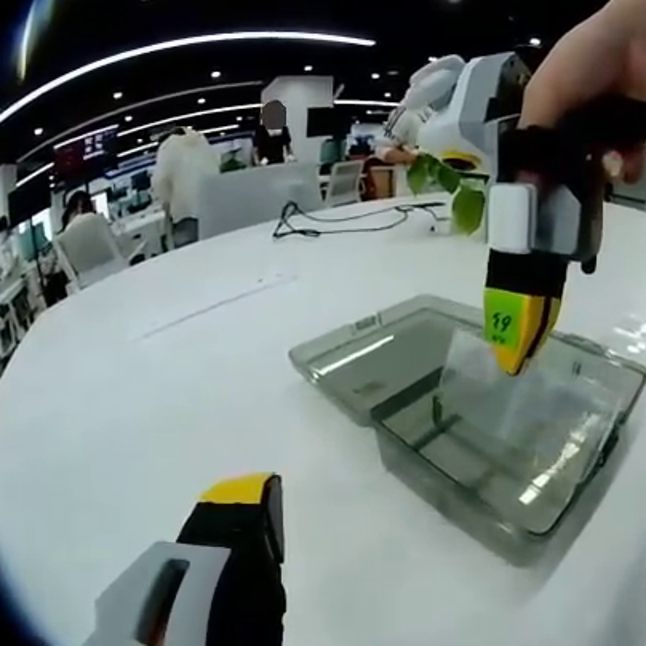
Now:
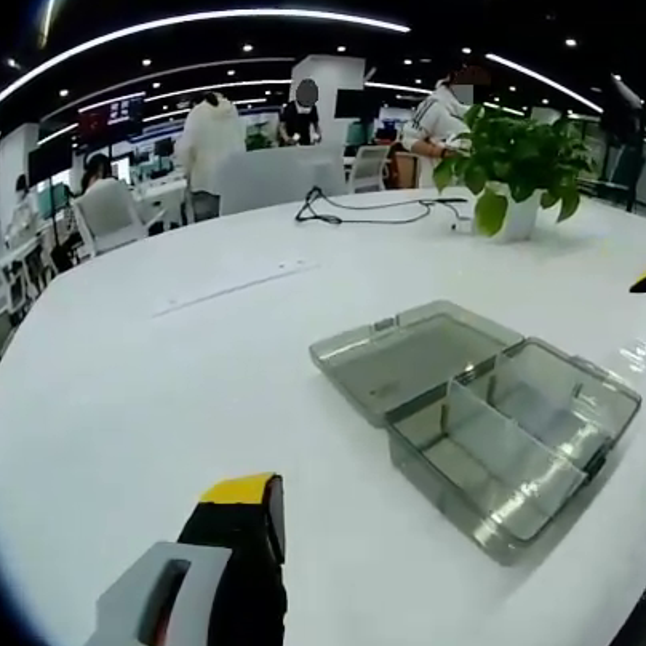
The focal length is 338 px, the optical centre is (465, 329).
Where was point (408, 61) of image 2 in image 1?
[376, 75]
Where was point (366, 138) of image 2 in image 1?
[340, 155]
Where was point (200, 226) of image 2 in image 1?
[180, 251]
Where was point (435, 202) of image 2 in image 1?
[413, 207]
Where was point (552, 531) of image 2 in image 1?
[569, 521]
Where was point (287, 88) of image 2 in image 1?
[257, 112]
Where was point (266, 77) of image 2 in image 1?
[236, 103]
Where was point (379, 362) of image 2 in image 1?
[363, 359]
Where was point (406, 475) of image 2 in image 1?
[400, 474]
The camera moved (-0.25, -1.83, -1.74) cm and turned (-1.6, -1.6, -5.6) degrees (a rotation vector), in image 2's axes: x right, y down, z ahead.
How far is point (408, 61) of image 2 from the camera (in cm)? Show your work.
In image 1: (376, 75)
Lens distortion: too large to triangulate
Estimated depth ≈ 404.6 cm
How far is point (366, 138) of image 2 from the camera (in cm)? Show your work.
In image 1: (340, 155)
Lens distortion: too large to triangulate
Estimated depth ≈ 321.2 cm
